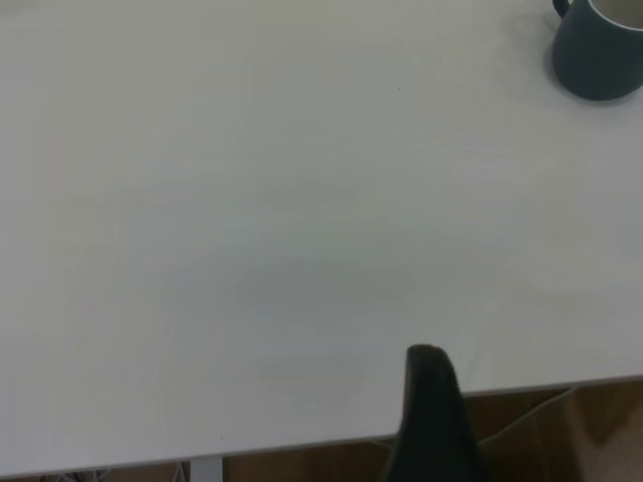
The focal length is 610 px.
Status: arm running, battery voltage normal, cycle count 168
Let me know the depth of pixel (134, 93). Use cm. Answer: 57.6 centimetres
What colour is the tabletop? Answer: White
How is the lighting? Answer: Rather dim and soft
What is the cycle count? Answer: The cycle count is 168.
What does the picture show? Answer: A mostly empty white table seen from above, with a dark mug in the top right corner and a dark gripper part at the bottom edge.
what depth is the grey cup seen at (601, 47) at
Use cm. Answer: 51.9 centimetres
